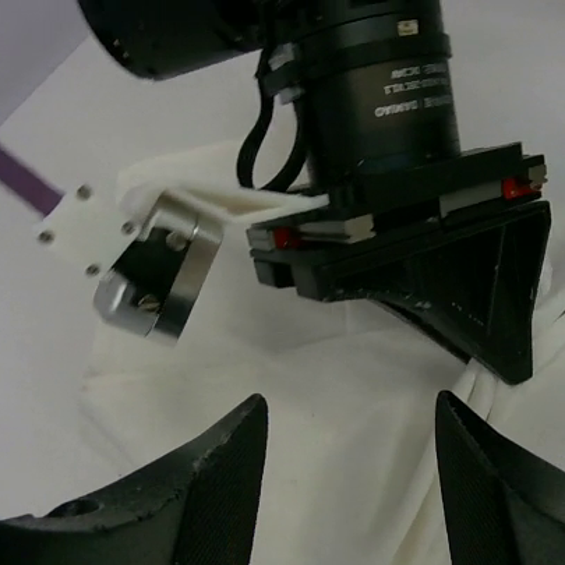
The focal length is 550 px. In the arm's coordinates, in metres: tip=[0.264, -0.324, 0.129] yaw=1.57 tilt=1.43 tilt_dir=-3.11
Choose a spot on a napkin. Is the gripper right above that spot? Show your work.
Napkin: at (318, 377)
Spot straight below the gripper: (414, 504)
Offset right in the picture: about -0.046 m
Offset up in the picture: about 0.070 m
Picture right, in the arm's axes = (cos(yaw), sin(yaw)) = (cos(1.57), sin(1.57)) = (0.001, 1.000)
Picture up, in the arm's axes = (-sin(yaw), cos(yaw)) = (-1.000, 0.001)
Move = offset right * picture right + offset up * picture up = -0.046 * (0.001, 1.000) + 0.070 * (-1.000, 0.001) = (-0.070, -0.046) m
New position = tip + move = (0.264, -0.324) + (-0.070, -0.046) = (0.194, -0.370) m
Length of the move = sqrt((-0.070)^2 + (-0.046)^2) = 0.084 m
Lined up (within 0.02 m)? 0.084 >= 0.02, so no
